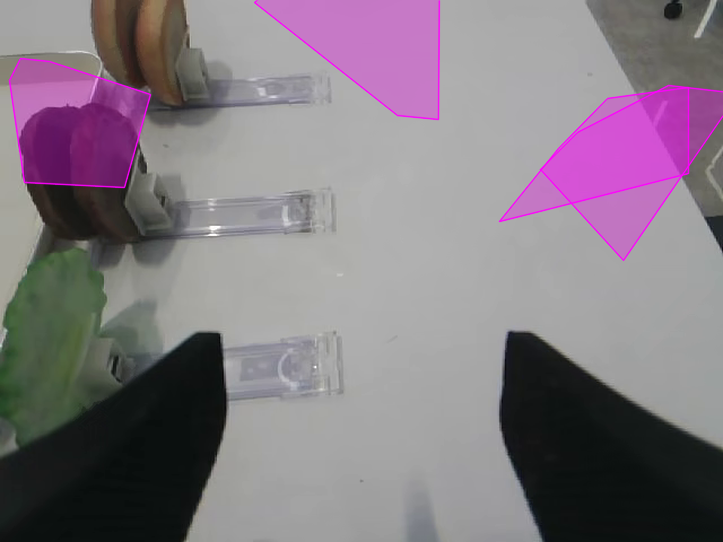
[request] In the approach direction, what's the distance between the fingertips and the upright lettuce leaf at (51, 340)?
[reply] 0.128 m
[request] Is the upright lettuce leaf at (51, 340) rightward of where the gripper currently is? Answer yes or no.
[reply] no
